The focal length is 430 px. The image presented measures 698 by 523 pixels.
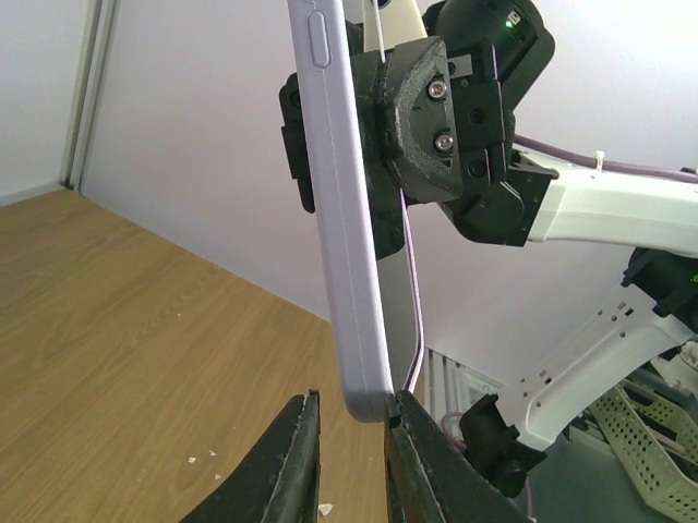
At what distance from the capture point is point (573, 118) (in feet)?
2.04

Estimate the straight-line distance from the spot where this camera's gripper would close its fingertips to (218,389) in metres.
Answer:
0.47

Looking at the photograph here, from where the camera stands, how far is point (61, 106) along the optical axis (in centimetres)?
68.9

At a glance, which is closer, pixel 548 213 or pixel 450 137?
pixel 450 137

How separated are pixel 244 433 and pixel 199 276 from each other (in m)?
0.30

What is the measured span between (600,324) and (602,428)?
0.56 metres

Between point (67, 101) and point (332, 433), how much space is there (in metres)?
0.67

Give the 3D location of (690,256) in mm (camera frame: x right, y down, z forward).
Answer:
(292, -8, 360)

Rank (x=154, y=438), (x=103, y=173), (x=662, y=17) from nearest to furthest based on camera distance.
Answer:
(x=154, y=438)
(x=662, y=17)
(x=103, y=173)

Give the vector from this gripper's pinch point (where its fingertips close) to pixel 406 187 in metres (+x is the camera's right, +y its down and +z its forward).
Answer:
(0.021, -0.063, 0.061)

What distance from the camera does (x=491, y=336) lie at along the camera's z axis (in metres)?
0.79

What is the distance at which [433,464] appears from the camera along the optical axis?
6.2 cm

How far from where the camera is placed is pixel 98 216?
0.71 meters

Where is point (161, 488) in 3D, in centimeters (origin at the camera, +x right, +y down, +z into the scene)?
(-17.4, 20.9, 39.6)

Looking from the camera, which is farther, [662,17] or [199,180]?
[199,180]

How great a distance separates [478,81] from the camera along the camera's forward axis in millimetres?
195

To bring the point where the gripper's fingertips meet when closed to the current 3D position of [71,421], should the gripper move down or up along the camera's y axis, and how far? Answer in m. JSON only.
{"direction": "down", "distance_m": 0.116}

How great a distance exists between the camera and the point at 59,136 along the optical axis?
2.350 ft

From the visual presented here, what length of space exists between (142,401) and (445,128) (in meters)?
0.44

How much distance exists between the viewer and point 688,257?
37.8 cm

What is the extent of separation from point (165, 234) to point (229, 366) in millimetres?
363

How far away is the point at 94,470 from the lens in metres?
0.38

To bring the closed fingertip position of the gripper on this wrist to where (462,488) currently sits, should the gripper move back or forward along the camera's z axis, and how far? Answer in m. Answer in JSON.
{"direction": "back", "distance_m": 0.039}

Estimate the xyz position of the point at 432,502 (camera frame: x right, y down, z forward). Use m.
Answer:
(0.011, 0.031, 0.055)

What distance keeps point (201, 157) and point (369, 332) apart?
0.73 metres

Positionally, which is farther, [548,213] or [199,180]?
[199,180]

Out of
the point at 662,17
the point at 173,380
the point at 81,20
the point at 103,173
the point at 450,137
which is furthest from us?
the point at 103,173
